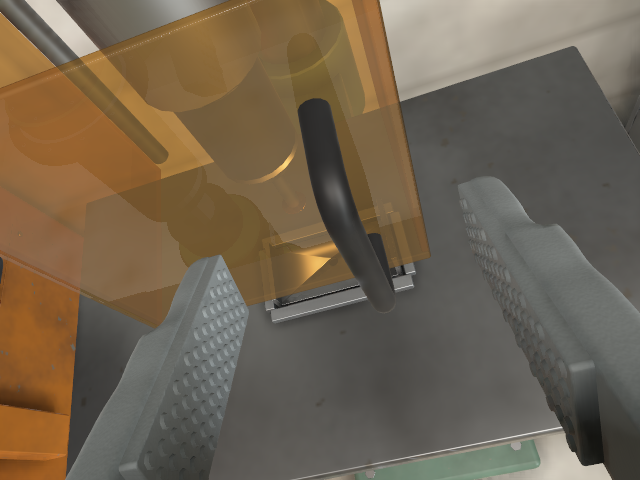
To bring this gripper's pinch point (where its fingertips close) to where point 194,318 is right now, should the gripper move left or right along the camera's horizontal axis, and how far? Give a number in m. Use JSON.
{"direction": "left", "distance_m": 0.037}

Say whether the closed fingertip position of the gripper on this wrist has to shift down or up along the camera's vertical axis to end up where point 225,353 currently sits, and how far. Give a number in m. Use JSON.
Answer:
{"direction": "down", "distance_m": 0.028}

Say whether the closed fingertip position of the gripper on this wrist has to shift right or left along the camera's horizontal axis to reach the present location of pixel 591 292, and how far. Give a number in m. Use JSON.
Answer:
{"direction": "right", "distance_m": 0.036}

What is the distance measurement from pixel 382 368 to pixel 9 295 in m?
0.669

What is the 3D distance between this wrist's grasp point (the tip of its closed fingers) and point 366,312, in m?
0.228

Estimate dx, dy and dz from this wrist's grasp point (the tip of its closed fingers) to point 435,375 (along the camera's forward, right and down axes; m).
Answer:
(0.188, 0.071, 0.092)

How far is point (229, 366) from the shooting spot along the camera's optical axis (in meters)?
0.124

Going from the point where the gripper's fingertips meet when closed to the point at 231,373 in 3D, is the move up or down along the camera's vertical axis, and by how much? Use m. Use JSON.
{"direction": "down", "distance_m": 0.034}

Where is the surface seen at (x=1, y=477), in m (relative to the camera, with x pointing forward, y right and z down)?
(0.666, -0.431, 0.322)

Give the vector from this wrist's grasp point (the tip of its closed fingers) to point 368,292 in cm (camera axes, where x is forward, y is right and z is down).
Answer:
(3.0, 1.0, 1.8)

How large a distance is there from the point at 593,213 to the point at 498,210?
287mm

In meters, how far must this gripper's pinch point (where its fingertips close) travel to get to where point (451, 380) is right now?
0.222

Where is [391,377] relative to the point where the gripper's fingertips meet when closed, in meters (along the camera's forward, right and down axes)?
(0.196, 0.042, 0.095)

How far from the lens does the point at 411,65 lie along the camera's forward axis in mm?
803

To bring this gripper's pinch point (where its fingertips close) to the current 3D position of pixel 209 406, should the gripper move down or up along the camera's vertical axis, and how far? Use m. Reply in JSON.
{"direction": "down", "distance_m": 0.036}

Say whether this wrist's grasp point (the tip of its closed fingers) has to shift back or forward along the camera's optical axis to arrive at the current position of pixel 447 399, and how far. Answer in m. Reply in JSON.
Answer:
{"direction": "forward", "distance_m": 0.180}

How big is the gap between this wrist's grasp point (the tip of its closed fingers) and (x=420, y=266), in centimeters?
23.5

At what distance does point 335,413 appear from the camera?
1.122 ft

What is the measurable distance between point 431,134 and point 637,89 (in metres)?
0.771

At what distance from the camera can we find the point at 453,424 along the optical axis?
0.318 meters
